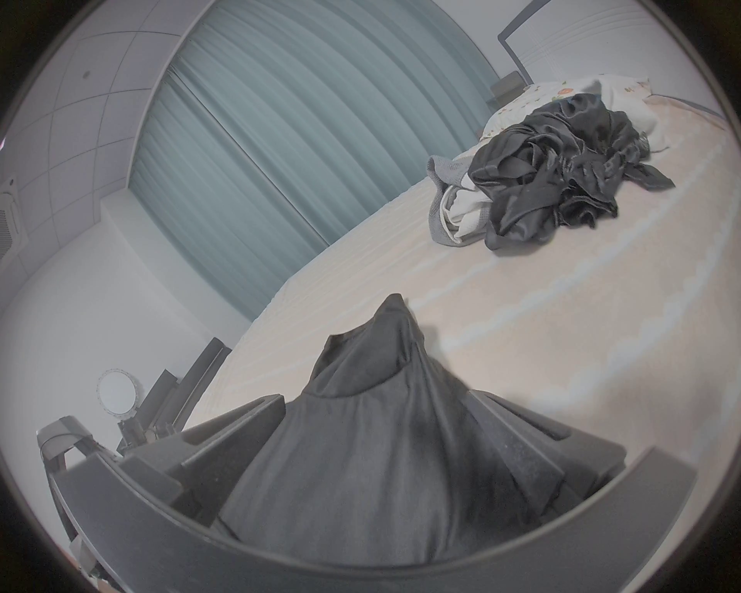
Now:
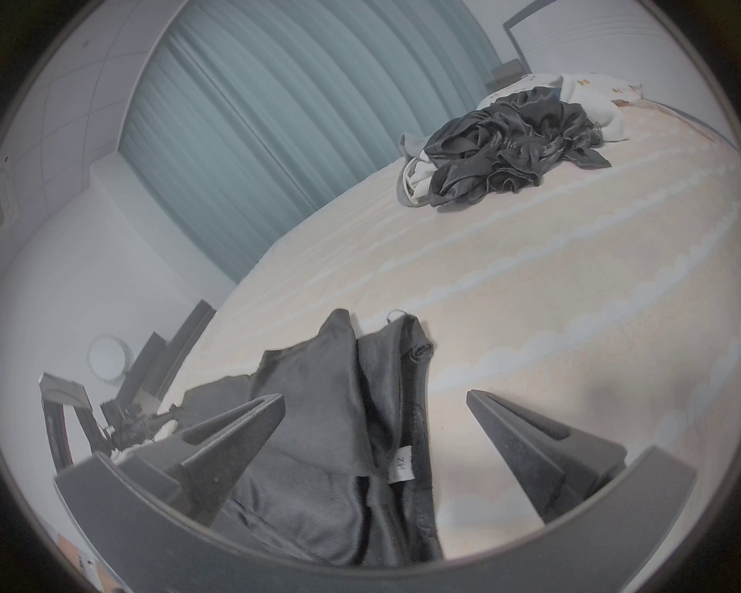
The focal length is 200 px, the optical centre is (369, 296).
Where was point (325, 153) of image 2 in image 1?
[334, 187]
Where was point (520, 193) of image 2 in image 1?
[599, 229]
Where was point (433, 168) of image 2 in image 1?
[484, 198]
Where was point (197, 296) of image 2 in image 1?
[210, 334]
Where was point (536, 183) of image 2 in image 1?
[614, 214]
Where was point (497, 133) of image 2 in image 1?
[550, 151]
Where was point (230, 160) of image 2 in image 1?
[239, 198]
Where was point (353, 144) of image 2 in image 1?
[362, 177]
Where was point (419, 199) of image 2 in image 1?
[463, 237]
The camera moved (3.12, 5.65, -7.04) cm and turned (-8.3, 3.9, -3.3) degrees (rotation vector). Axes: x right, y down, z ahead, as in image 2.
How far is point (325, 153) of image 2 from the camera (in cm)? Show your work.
Match in image 1: (334, 187)
Lens distortion: too large to triangulate
Depth: about 127.0 cm
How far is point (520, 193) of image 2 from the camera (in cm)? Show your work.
Match in image 1: (599, 229)
Lens distortion: too large to triangulate
Depth: about 19.2 cm
